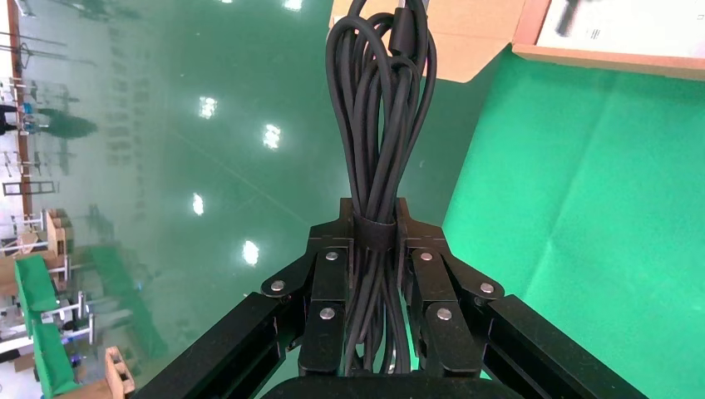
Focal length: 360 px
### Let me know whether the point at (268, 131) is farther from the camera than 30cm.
yes

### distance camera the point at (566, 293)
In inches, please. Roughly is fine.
Approximately 15in.

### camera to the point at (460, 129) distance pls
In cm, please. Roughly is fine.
That's 42cm.

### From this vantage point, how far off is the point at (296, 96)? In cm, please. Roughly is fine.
About 59cm.

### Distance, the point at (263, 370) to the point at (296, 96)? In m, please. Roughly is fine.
Looks like 0.54m.

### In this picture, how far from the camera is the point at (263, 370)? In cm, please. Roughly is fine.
The point at (263, 370) sits about 10cm away.

